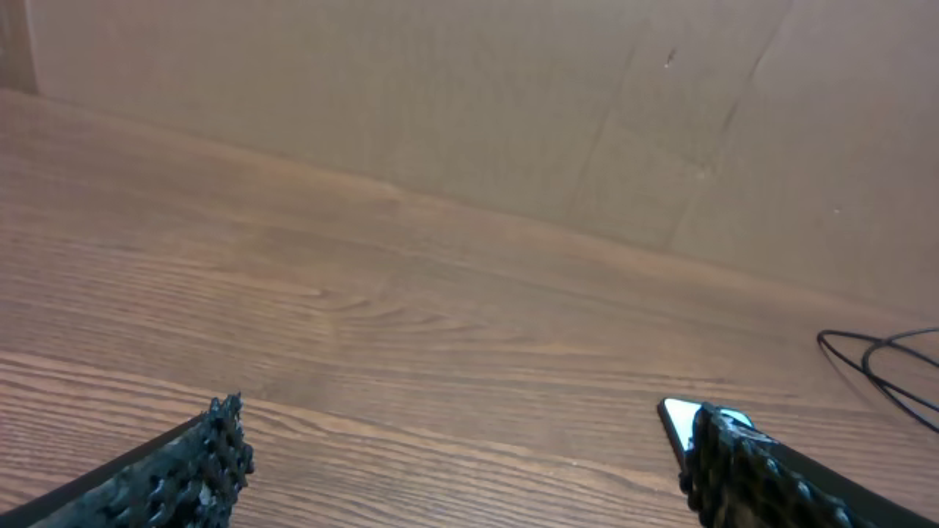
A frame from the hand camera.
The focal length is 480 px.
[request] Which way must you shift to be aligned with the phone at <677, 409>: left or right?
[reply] It's right for the phone at <677, 409>.
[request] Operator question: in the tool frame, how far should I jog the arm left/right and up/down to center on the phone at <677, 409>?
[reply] Move the gripper 159 mm right and 188 mm down.
